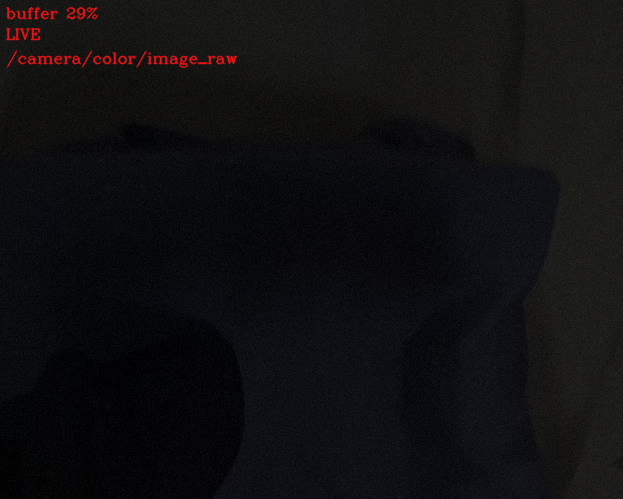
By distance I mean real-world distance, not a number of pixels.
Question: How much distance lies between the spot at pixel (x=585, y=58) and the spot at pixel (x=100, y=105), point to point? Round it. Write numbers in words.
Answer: Twenty-seven centimetres.

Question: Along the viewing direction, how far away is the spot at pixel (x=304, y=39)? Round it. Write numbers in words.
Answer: Sixteen centimetres.

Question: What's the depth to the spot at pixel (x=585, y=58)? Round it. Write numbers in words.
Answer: Twenty-four centimetres.

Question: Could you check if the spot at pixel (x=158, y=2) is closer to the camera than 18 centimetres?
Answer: Yes.

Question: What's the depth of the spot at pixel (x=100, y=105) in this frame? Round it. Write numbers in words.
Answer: Fourteen centimetres.

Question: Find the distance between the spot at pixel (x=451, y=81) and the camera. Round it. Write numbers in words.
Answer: Nineteen centimetres.

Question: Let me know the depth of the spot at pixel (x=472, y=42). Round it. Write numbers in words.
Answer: Twenty centimetres.

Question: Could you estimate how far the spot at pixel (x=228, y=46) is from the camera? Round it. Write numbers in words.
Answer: Fifteen centimetres.

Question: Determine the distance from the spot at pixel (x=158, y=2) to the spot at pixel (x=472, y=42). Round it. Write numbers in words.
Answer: Fifteen centimetres.

